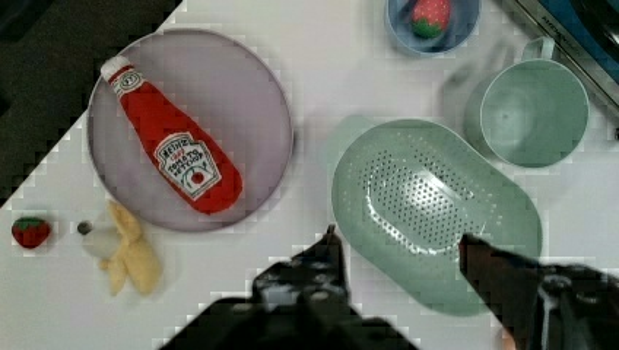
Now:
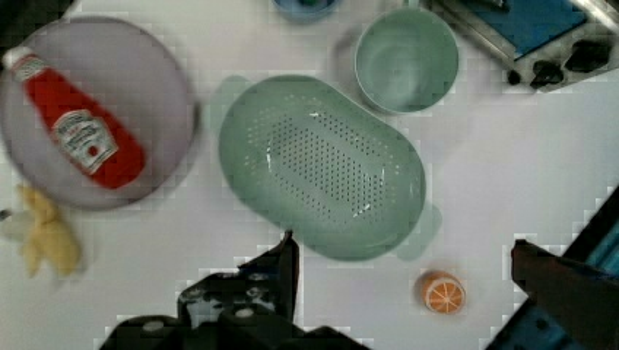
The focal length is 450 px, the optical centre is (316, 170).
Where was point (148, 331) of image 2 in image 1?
on the gripper
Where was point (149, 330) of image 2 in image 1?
on the gripper
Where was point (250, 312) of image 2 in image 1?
on the gripper
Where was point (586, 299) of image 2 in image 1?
on the gripper
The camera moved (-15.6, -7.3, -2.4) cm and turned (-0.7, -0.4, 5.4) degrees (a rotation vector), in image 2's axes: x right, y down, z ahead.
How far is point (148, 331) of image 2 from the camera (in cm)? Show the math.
In image 1: it moves with the camera, so can't triangulate
Depth ≈ 9.3 cm
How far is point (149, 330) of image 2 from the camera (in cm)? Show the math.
In image 1: it moves with the camera, so can't triangulate
Depth ≈ 9.4 cm
